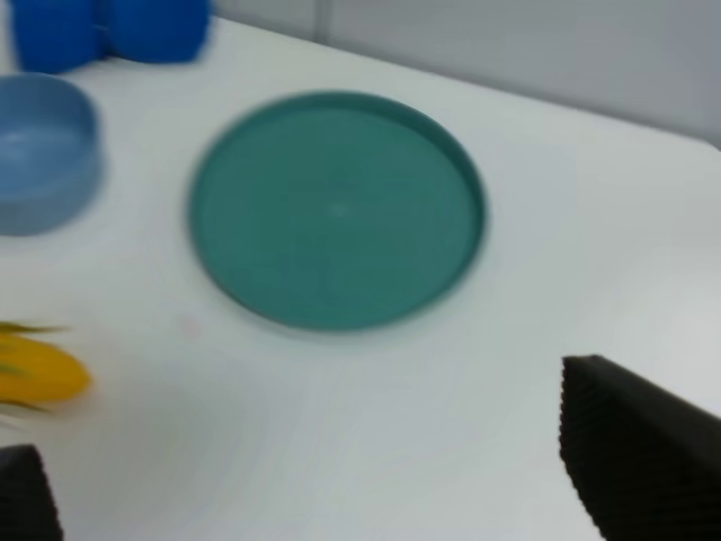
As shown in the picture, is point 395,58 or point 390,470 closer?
point 390,470

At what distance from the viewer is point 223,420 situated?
0.399m

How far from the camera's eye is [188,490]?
0.376 meters

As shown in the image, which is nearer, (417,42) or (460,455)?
(460,455)

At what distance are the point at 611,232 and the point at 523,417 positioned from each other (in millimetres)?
174

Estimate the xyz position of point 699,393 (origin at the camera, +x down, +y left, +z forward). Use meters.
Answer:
(0.078, -0.223, 0.448)

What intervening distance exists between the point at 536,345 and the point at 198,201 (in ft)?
0.826

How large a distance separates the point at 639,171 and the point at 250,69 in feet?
1.087

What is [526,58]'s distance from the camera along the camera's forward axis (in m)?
0.577

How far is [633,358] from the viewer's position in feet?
1.491

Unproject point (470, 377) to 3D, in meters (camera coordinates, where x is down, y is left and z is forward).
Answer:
(0.065, -0.071, 0.430)

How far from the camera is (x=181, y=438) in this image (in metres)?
0.391

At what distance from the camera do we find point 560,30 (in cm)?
54.7

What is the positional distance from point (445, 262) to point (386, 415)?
5.05 inches

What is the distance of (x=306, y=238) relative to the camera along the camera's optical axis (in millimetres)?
478

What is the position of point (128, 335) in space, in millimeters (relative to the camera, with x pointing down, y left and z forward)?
(38, 141, 422)

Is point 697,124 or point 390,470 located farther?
point 697,124

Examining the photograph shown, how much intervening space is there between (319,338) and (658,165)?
0.324m

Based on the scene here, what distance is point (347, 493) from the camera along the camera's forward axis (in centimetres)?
38.3

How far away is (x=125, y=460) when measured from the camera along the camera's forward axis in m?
0.381

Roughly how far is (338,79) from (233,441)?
0.329 m
